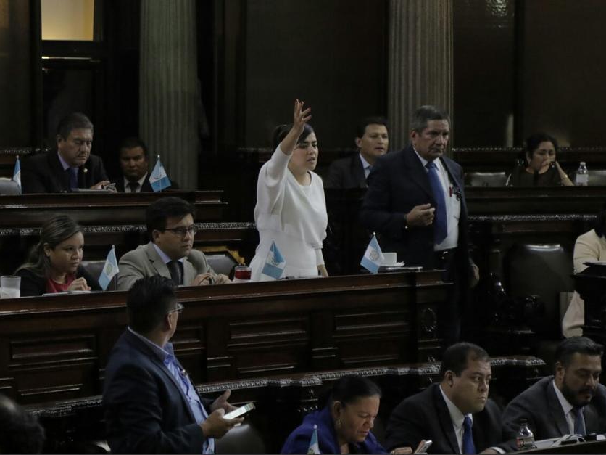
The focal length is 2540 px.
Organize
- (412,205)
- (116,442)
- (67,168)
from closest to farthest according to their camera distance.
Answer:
(116,442) < (412,205) < (67,168)

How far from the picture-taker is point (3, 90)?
19907mm

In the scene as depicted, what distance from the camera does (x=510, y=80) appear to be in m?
22.4

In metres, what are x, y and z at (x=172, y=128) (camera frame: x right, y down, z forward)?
(-0.94, -0.72, 18.31)

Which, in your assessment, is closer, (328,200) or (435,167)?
(435,167)

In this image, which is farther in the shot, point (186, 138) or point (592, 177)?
point (592, 177)

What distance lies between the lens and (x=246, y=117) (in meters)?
20.3

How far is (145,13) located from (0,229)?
592 centimetres

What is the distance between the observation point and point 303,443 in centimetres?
793

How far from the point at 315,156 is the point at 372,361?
100cm

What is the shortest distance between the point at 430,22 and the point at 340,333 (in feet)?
25.5

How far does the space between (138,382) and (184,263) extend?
2.88m

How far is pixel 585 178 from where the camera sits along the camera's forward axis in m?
18.5

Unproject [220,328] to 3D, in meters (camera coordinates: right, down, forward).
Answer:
(-0.32, 0.39, 9.94)

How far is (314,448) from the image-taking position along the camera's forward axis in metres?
7.46

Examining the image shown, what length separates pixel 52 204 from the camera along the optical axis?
43.9ft

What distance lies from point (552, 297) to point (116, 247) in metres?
2.49

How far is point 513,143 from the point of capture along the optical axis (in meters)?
22.5

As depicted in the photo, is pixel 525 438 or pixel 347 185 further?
pixel 347 185

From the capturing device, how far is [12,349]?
8.85 meters

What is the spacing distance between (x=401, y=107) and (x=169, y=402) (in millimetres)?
10503

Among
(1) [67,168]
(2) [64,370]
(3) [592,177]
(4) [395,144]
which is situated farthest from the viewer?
(3) [592,177]

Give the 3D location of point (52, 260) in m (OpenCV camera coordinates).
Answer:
(-1.01, 0.13, 10.25)
